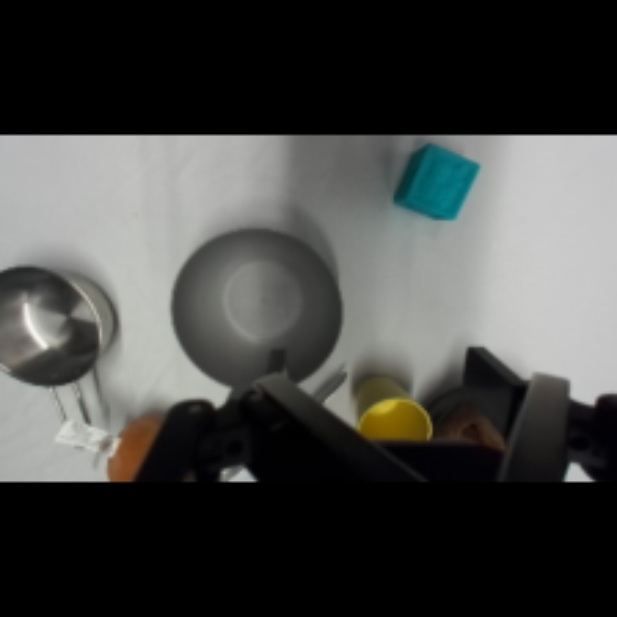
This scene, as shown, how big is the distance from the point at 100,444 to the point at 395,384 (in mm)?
341

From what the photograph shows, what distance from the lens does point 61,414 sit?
414 millimetres

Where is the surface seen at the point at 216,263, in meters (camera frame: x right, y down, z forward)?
(-0.102, -0.054, 0.362)

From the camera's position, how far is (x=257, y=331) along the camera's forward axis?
0.401 meters

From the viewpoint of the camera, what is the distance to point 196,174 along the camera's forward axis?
0.361m

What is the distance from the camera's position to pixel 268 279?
1.272 feet

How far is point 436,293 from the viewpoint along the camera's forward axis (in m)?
0.401

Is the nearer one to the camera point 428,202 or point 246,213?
point 428,202

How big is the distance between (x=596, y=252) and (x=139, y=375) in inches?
22.53

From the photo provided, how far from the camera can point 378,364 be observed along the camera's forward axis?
421mm

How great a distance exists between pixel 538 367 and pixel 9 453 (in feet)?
2.285

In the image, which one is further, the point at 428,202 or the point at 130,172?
the point at 130,172

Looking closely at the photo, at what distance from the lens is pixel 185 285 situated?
0.342m

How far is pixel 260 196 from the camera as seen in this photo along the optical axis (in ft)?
1.208

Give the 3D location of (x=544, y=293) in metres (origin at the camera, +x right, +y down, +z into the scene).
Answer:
(0.284, -0.024, 0.404)

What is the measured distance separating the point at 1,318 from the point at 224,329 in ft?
0.801

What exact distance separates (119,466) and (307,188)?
1.226 ft

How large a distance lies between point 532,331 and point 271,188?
36.2 centimetres

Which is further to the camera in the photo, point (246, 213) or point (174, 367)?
point (174, 367)

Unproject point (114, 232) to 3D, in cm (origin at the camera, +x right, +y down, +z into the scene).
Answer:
(-21.9, -9.0, 37.4)

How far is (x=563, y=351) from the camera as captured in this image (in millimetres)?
423
